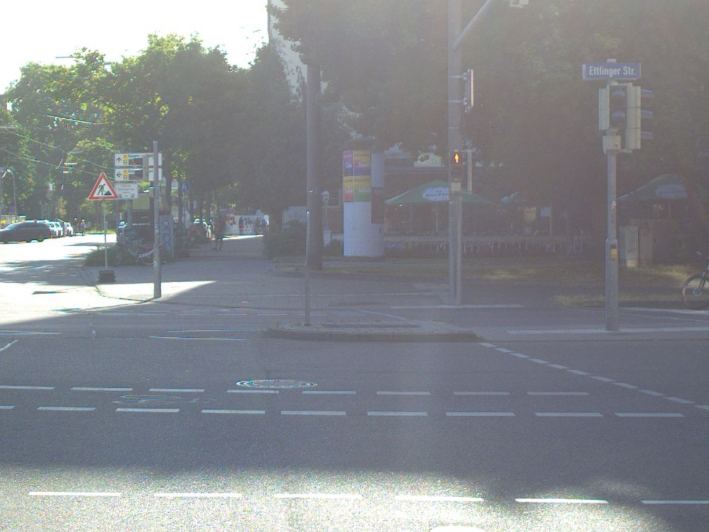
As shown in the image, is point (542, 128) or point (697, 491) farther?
point (542, 128)

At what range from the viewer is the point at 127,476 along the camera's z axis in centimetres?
1243

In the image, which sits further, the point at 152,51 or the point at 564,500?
the point at 152,51

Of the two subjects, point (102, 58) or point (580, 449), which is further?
point (102, 58)

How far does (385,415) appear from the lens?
16430mm

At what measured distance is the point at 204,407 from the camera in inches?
664

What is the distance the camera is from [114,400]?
682 inches

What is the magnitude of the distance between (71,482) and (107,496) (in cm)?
70

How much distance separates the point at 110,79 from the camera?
75.3m

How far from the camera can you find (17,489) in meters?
11.8

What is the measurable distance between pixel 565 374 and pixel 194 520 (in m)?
10.1

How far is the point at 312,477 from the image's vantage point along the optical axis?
12483 millimetres

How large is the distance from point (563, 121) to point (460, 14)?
4.06m

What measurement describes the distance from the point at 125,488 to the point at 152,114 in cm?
6624

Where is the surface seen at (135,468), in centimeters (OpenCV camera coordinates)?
(-141, 130, 1276)

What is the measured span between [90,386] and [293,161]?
54496mm

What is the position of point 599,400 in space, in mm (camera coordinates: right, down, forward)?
(2183, 1191, 17758)

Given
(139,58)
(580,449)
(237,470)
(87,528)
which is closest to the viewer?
(87,528)

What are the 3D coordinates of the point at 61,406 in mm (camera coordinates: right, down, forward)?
(-2476, 1178, 16704)

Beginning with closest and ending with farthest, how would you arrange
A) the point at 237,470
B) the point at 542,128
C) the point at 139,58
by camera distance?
the point at 237,470 < the point at 542,128 < the point at 139,58

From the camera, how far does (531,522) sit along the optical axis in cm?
1084

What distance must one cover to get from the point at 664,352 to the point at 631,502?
11.4 meters

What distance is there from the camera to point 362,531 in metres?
10.3
